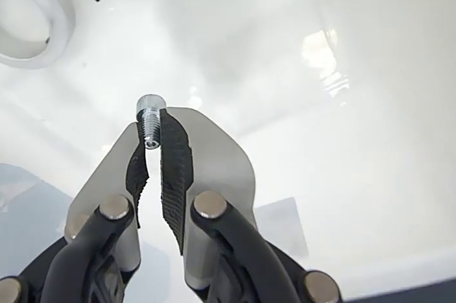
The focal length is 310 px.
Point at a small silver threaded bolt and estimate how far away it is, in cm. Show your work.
Position in the image: (151, 120)
Edges: (151, 94), (151, 150)
Apparent size = 150 − 94 = 56 px
True size ≈ 2.3 cm
Distance = focal length × true size ÷ apparent size = 310 × 2.3 ÷ 56 = 12.7 cm
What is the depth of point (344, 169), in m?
0.217
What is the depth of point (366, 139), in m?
0.196
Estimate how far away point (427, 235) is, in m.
0.276
